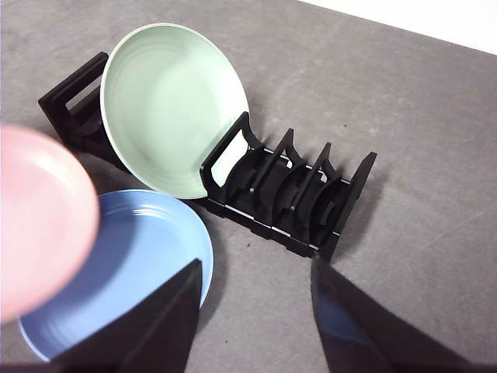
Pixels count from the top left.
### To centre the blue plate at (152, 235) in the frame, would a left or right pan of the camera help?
left

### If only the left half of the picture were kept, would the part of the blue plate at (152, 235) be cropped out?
no

